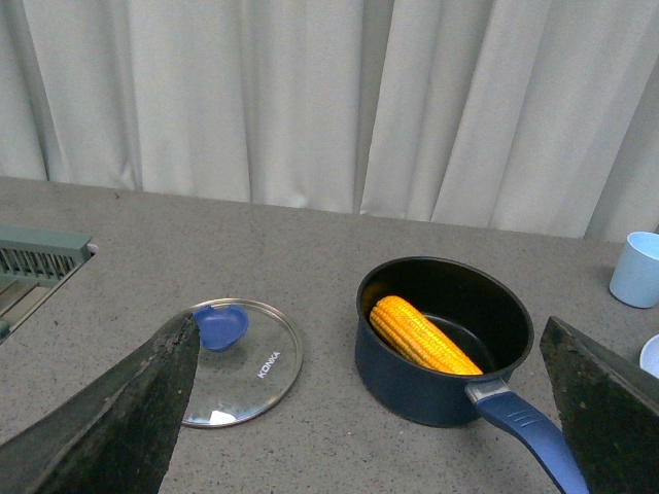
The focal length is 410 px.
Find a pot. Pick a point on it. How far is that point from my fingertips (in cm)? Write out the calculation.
Where the fingertips would meet: pixel (370, 328), depth ≈ 10.2 cm
Pot: pixel (475, 309), depth ≈ 47.2 cm
Forward = object depth - fingertip depth = 47.2 - 10.2 = 37.0 cm
Right of the fingertips ≈ 15.8 cm
Down from the fingertips ≈ 4.6 cm
Total distance = √(forward² + right² + down²) = √(37.0² + 15.8² + 4.6²) = 40.5 cm
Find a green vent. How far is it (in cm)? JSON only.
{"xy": [39, 257], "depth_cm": 60.4}
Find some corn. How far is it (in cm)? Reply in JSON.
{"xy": [408, 331], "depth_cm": 41.4}
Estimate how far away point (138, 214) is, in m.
0.680
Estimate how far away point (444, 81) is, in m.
0.600
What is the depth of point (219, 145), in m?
0.684
